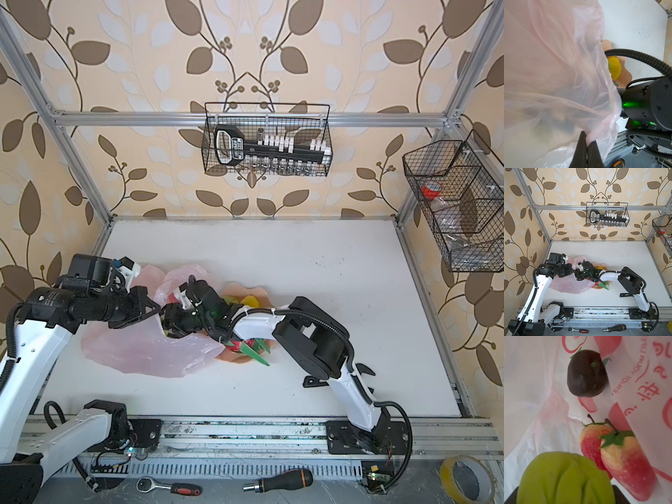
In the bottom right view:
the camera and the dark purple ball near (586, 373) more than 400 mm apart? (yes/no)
no
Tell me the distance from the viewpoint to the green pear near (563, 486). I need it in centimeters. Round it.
7 cm
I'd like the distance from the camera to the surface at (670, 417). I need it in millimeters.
123 mm
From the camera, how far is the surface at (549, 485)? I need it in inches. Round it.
3 in
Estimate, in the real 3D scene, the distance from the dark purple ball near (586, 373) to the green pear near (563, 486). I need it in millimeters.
142 mm
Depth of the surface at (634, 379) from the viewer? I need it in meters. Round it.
0.15 m
